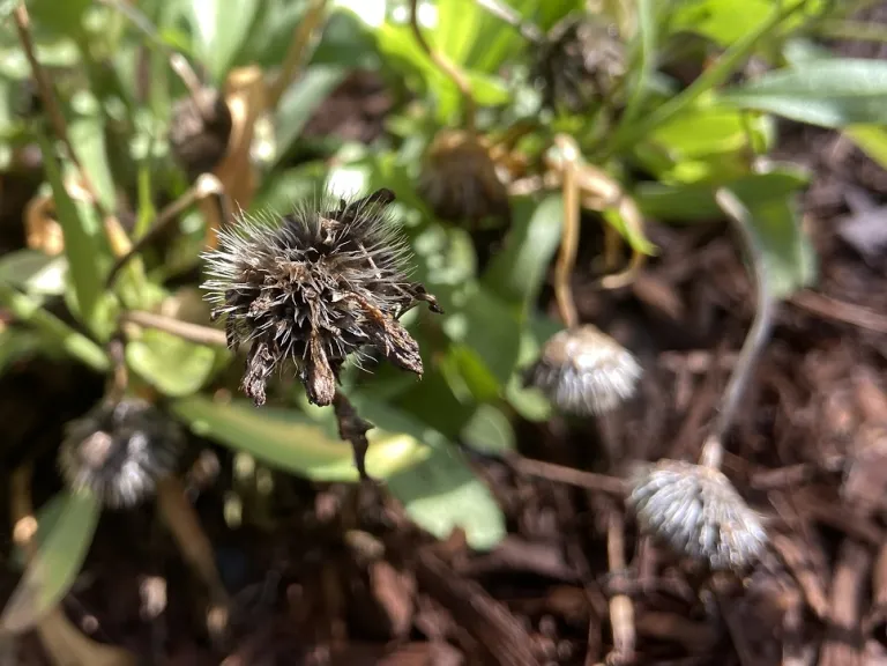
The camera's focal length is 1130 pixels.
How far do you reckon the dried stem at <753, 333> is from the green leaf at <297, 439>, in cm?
7.9
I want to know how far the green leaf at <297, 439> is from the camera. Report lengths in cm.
19.0
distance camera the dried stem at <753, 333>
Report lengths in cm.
19.4
